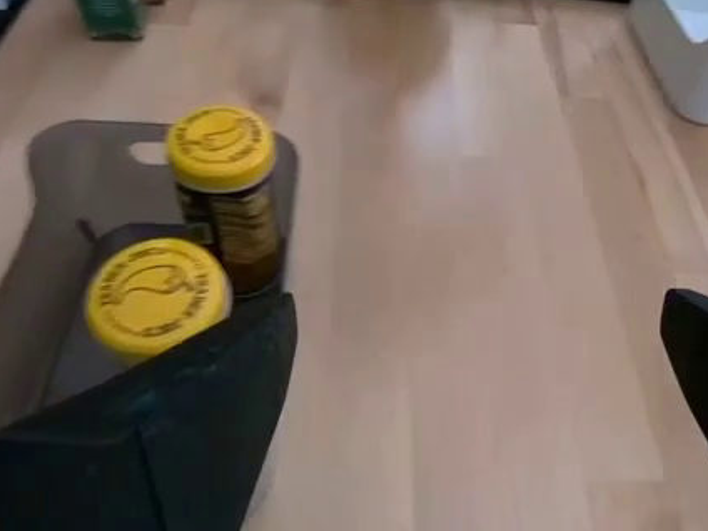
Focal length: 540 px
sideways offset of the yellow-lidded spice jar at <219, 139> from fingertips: left 10.3 centimetres
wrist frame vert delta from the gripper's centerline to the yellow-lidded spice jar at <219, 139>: up 0.7 centimetres
